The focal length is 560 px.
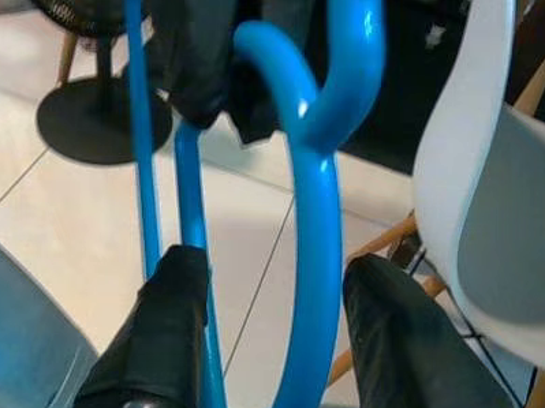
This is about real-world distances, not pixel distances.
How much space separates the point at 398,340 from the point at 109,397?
40 mm

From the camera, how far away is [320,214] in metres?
0.084

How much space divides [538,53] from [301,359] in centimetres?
88.7

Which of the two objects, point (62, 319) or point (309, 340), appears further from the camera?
point (62, 319)

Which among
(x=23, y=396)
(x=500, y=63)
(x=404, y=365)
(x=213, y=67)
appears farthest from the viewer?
(x=500, y=63)

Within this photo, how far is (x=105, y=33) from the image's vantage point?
3.249 feet

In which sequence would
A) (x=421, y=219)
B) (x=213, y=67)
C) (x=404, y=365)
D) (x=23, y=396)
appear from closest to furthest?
(x=404, y=365)
(x=213, y=67)
(x=23, y=396)
(x=421, y=219)

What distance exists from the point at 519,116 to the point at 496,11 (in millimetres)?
449

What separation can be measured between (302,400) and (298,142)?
0.144ft

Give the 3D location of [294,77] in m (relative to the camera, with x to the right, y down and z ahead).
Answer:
(0.003, -0.019, 0.083)

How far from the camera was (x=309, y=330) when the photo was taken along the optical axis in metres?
0.082

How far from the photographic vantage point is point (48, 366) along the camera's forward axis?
0.337 meters

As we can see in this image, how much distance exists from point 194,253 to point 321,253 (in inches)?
0.95

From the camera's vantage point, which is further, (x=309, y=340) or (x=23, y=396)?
(x=23, y=396)

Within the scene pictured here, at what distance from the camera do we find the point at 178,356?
72 millimetres

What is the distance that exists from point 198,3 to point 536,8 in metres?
0.869

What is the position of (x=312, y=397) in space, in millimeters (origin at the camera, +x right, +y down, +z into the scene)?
(7, 32, 93)

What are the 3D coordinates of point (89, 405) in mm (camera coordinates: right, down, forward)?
(-22, 25, 66)

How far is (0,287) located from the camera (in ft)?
1.016

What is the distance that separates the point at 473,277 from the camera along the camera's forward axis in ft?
2.144

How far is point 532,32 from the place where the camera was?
33.29 inches

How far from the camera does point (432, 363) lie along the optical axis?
7.4 cm

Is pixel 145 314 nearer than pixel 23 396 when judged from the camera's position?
Yes
